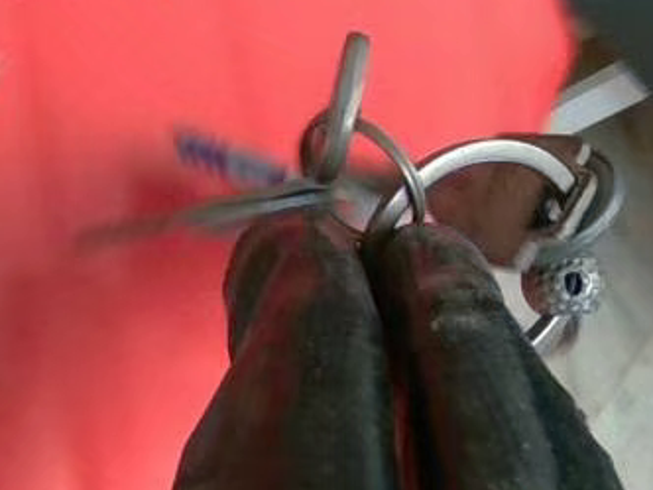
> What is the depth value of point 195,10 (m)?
roughly 0.165 metres
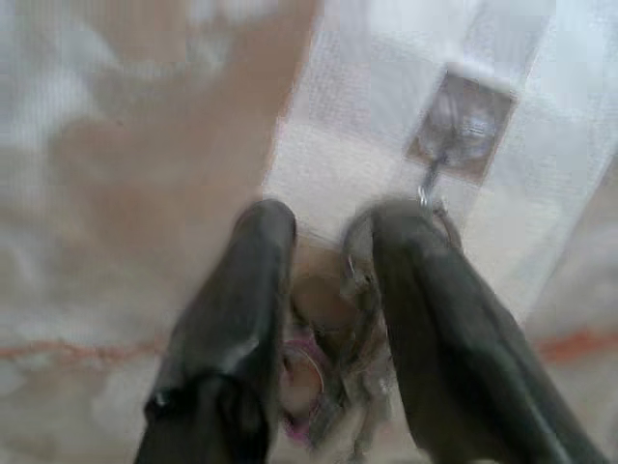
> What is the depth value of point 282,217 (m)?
roughly 0.107 metres
